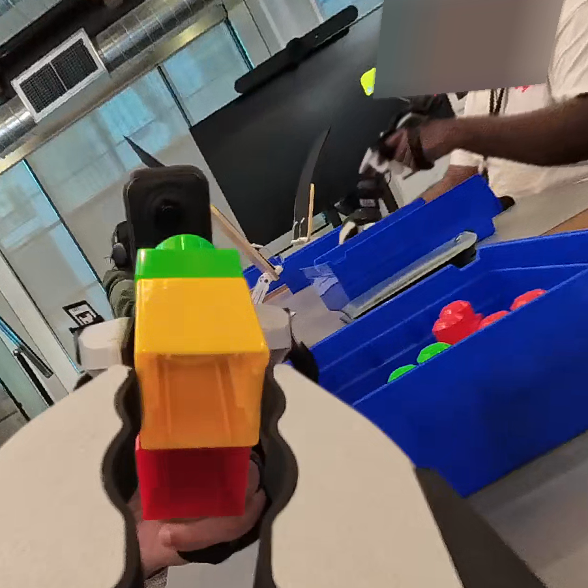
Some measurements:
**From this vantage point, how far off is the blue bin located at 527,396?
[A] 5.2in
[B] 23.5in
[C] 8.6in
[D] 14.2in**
[D]

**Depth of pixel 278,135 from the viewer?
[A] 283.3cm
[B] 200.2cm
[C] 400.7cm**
[C]

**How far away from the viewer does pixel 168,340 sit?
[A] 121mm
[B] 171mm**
[A]

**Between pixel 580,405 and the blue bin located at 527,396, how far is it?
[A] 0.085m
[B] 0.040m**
[B]

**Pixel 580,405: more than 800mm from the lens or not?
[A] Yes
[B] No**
[B]

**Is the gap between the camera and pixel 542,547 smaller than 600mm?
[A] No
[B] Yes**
[B]

